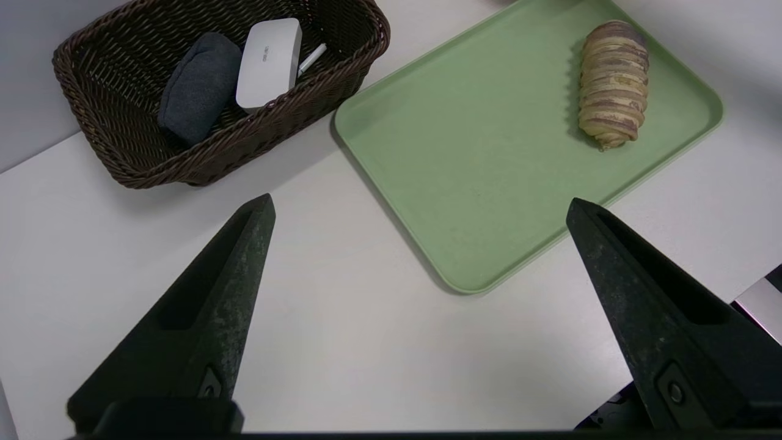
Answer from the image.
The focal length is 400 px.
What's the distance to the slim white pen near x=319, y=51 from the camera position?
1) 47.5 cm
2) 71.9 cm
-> 1
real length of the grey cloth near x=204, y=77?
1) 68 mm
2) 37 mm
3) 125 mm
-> 3
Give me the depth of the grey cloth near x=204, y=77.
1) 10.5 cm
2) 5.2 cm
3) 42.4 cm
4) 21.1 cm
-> 3
